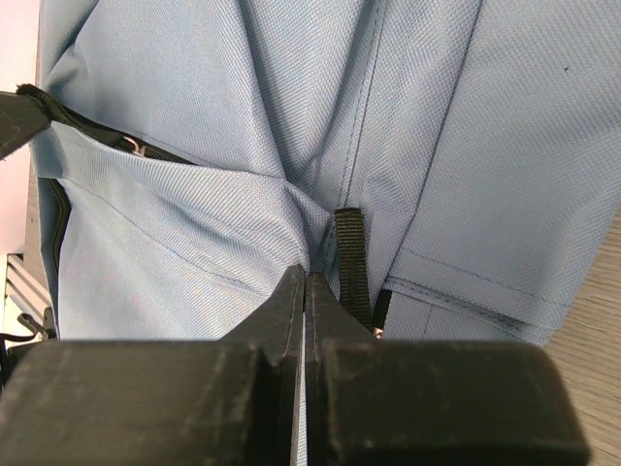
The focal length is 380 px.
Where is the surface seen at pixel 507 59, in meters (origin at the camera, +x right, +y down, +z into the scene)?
(0.059, -0.052, 0.113)

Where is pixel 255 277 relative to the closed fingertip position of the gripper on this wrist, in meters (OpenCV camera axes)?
(-0.020, 0.000, 0.007)

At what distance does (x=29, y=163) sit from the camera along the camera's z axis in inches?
23.83

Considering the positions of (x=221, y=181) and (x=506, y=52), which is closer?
(x=506, y=52)

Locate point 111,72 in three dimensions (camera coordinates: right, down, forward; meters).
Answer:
(-0.103, -0.082, 0.192)

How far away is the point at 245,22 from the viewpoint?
137mm

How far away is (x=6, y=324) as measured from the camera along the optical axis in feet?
2.143

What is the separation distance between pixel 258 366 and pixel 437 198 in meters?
0.107

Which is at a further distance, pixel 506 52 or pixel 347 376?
pixel 506 52

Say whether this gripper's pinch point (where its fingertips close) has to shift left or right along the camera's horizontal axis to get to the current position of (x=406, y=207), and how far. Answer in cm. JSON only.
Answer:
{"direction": "right", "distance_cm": 3.6}

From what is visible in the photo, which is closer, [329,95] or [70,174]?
[329,95]

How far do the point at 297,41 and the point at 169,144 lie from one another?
3.07 inches

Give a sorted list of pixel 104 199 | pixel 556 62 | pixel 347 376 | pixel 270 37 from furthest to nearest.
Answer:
pixel 104 199 > pixel 270 37 > pixel 556 62 > pixel 347 376

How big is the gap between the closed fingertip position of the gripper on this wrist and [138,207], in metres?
0.103

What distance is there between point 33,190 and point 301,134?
589mm

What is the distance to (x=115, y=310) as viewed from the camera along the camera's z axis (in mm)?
243

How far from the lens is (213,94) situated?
149 millimetres

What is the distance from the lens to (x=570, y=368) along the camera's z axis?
0.509ft

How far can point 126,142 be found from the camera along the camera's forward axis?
183mm

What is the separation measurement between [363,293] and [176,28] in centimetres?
13.3

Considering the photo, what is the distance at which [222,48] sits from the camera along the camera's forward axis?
0.456 feet

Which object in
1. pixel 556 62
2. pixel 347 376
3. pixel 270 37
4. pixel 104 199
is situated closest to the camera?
pixel 347 376

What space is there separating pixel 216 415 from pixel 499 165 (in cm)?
11.8

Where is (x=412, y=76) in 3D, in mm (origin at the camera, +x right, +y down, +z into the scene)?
(32, -50, 121)

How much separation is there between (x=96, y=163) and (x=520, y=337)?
21.7cm

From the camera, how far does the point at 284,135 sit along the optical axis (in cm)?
14.1

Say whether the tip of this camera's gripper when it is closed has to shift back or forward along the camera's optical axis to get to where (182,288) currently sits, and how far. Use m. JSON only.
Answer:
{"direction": "forward", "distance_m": 0.041}
